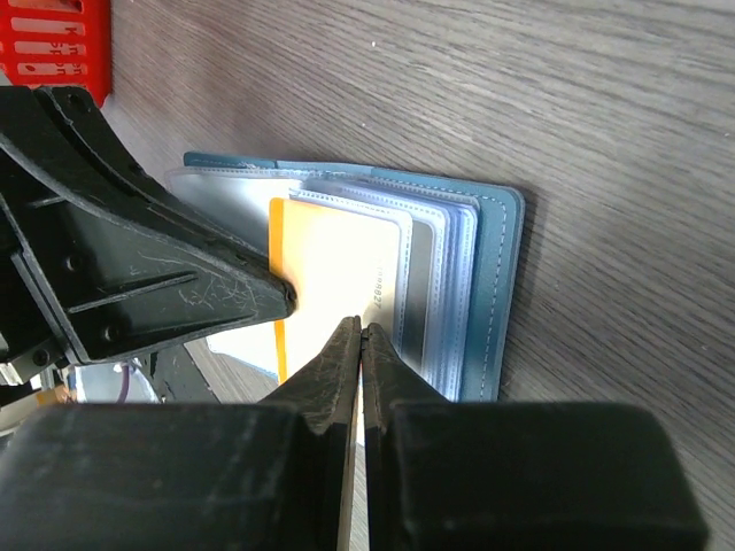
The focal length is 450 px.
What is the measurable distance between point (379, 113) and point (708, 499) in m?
0.138

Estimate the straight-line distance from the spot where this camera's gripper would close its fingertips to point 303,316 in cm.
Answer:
3.1

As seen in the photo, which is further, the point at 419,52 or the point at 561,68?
the point at 419,52

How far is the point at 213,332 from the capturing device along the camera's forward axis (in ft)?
0.562

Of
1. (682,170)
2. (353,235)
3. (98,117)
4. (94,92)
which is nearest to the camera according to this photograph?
(682,170)

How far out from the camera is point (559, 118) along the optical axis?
10.8 cm

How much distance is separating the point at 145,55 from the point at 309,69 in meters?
0.187

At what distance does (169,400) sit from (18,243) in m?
0.275

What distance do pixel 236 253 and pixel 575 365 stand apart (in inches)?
4.73

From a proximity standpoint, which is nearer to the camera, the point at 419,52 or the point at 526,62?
the point at 526,62

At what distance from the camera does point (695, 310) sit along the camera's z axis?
9.5cm

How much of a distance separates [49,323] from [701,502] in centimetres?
20.6

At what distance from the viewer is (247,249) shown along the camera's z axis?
0.564 ft

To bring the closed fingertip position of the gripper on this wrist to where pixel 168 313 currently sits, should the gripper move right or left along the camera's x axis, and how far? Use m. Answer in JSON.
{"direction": "left", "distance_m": 0.075}

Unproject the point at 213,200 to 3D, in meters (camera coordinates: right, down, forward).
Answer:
(-0.069, -0.033, 0.197)

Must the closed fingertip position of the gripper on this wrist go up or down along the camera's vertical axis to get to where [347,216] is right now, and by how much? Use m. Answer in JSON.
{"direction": "up", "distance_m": 0.037}

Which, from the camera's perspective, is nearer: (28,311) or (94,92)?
(28,311)

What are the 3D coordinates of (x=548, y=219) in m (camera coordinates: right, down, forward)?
(0.046, -0.014, 0.115)

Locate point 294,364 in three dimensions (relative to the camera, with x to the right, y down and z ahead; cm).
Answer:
(-3.0, 3.6, 18.2)

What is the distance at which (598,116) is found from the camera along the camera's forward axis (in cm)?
10.2

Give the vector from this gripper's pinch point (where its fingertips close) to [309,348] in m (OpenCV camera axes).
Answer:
(-0.020, 0.010, 0.024)

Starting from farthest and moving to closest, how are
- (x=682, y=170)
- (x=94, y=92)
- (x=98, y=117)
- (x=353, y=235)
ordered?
(x=94, y=92) > (x=98, y=117) > (x=353, y=235) > (x=682, y=170)

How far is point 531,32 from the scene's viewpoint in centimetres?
10.9

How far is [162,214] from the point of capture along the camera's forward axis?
164mm

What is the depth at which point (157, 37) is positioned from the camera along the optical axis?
276 mm

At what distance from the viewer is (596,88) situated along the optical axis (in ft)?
0.331

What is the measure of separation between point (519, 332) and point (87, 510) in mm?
115
